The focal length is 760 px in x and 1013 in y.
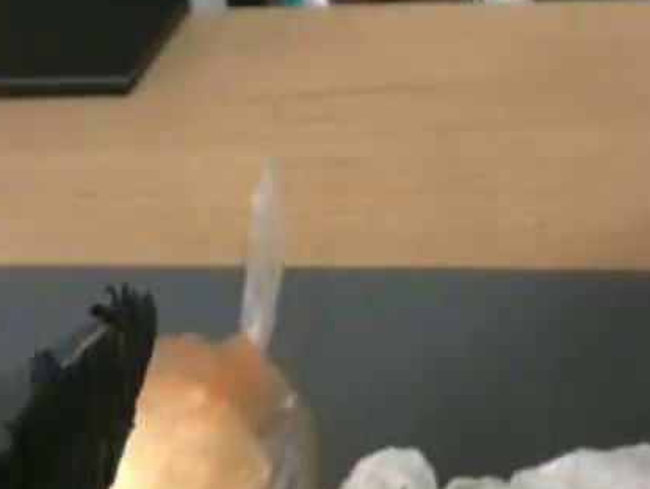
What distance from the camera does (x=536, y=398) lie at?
10.78 inches

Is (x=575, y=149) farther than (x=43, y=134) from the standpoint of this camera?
No

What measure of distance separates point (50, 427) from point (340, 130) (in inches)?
14.18

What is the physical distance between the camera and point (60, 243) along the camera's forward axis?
404mm

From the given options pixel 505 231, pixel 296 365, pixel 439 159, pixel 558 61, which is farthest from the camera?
pixel 558 61

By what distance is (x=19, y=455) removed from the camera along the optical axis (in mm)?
90

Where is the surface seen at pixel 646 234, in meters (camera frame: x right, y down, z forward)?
(0.148, -0.004, 0.338)

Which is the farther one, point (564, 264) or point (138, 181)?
point (138, 181)

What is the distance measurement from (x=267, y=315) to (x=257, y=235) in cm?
3.9

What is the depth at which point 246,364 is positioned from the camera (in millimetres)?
227

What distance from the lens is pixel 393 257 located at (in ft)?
1.152

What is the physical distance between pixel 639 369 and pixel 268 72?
12.30 inches

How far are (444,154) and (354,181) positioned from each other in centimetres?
5.1

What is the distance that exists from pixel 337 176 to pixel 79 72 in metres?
0.218

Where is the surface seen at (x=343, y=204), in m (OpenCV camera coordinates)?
(0.011, -0.015, 0.391)

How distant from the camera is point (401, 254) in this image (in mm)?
352

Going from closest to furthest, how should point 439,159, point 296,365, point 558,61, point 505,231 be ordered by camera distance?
point 296,365 → point 505,231 → point 439,159 → point 558,61

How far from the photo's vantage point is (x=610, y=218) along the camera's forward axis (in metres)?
0.350

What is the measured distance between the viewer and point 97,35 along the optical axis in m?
0.524

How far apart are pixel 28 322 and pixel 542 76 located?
30.6 centimetres

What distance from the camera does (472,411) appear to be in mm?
274

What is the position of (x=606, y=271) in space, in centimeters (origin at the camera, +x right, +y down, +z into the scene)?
(12.3, 0.9, 32.0)

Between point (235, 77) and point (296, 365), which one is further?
point (235, 77)
